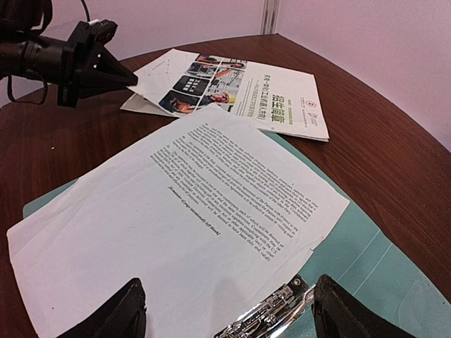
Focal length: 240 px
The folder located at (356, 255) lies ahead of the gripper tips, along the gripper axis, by 3in.
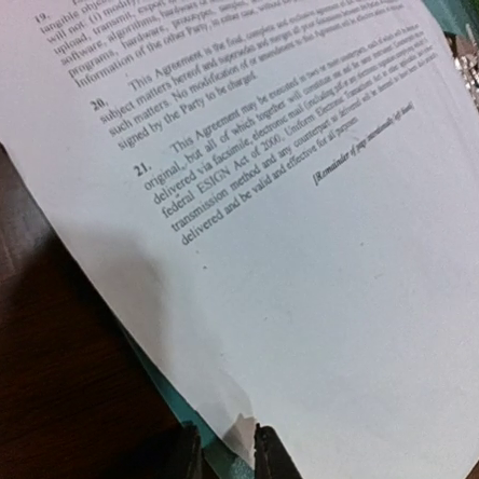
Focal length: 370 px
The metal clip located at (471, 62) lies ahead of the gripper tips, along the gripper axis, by 6in.
